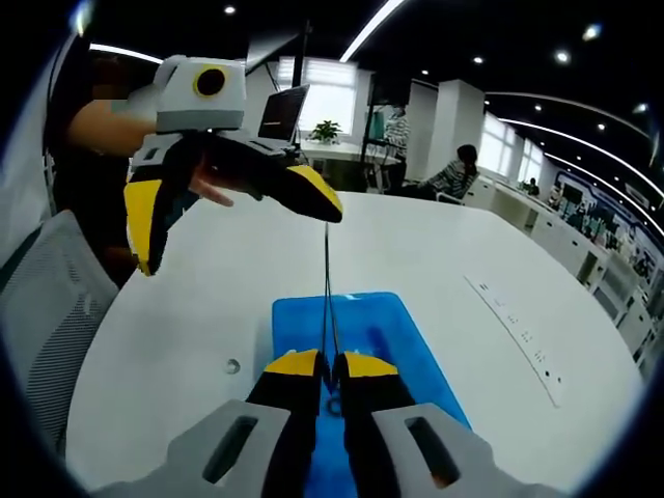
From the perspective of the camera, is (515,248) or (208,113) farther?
(515,248)

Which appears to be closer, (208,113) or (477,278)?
(208,113)

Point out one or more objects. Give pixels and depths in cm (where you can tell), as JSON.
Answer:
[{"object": "tweezers", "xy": [326, 270]}, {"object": "blue container", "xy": [383, 322], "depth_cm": 21.9}]

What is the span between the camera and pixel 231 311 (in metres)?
0.232

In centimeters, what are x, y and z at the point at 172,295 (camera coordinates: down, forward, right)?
(5.6, 23.1, -21.4)

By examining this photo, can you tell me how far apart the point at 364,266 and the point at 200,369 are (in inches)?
10.69

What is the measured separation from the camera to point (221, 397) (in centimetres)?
14.2

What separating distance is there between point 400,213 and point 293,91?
61.9 centimetres

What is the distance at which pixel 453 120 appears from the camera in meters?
3.029

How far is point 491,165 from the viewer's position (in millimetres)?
3952

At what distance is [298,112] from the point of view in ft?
2.116

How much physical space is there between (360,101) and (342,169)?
80.53 inches

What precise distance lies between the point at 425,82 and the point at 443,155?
1.824 metres

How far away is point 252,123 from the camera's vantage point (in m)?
3.561

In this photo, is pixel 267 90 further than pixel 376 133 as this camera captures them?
Yes

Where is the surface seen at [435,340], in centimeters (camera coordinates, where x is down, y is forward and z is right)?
(10.5, 22.6, 12.1)

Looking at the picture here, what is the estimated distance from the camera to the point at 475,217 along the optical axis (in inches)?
27.78

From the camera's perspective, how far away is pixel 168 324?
0.632 feet
